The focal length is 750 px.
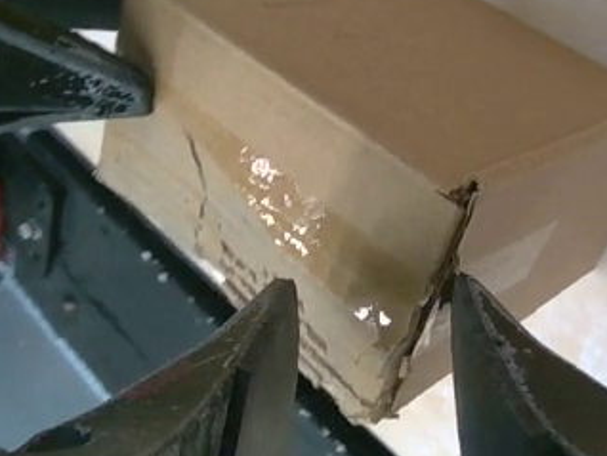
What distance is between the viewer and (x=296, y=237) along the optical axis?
0.539 feet

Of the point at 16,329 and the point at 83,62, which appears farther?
the point at 16,329

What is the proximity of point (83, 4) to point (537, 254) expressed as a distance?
0.437 feet

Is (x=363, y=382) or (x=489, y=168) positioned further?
(x=363, y=382)

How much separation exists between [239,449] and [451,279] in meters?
0.066

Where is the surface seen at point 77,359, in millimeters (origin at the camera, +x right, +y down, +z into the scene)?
(-141, 83, 496)

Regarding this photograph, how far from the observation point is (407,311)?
146 millimetres

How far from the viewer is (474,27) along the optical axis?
0.204m

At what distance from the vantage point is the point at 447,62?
0.179m

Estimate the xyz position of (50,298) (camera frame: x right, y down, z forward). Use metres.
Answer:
(-0.159, 0.044, 0.501)

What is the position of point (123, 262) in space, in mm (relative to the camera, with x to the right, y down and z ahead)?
(-98, 18, 429)

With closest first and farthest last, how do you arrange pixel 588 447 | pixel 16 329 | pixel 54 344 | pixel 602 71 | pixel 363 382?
pixel 588 447
pixel 363 382
pixel 602 71
pixel 54 344
pixel 16 329

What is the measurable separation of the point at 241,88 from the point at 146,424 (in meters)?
0.099

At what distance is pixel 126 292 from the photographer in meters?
0.433

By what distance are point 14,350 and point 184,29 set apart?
45.2 cm

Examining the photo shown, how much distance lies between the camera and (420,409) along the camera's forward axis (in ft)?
0.979

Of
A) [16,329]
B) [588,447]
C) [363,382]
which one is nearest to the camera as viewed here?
[588,447]

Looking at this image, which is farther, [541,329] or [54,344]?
[54,344]

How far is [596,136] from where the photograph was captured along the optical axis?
0.535 feet

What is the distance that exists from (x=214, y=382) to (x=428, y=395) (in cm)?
21.3

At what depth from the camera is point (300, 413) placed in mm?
350

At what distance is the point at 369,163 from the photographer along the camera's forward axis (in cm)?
14.4

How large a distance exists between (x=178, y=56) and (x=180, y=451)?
0.125m
